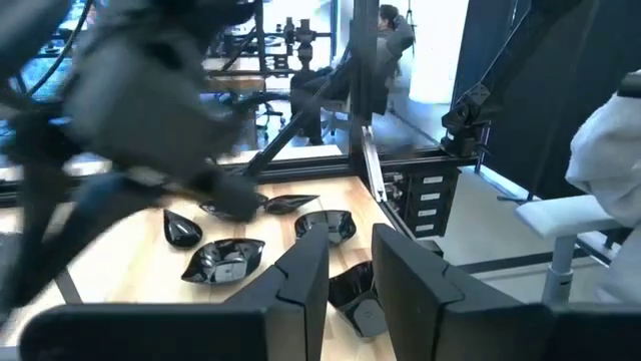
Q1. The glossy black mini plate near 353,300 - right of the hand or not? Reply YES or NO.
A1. YES.

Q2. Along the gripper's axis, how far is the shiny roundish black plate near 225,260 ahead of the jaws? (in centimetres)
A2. Looks like 26.0 centimetres.

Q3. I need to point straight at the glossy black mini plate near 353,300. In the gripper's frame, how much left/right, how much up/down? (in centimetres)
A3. To center the glossy black mini plate near 353,300 on the tool axis, the gripper moves 2.5 centimetres right and 20.3 centimetres down.

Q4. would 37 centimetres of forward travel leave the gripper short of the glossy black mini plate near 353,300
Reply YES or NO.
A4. NO.

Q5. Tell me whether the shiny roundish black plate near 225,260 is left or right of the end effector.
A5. From what I can see, left.

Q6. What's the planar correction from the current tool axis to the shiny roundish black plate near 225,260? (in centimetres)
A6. Move the gripper 13.5 centimetres left and 17.8 centimetres down.

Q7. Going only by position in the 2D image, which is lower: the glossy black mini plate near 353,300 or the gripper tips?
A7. The glossy black mini plate near 353,300 is lower in the 2D image.

